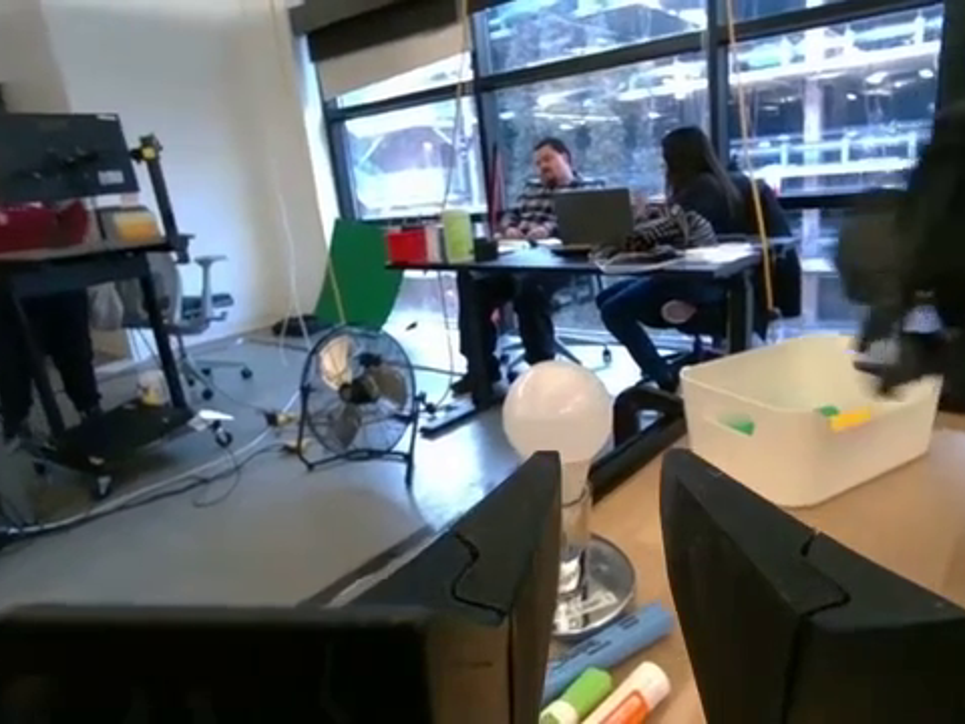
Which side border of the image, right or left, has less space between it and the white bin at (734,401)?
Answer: Right
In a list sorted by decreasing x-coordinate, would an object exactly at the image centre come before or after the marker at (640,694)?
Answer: After
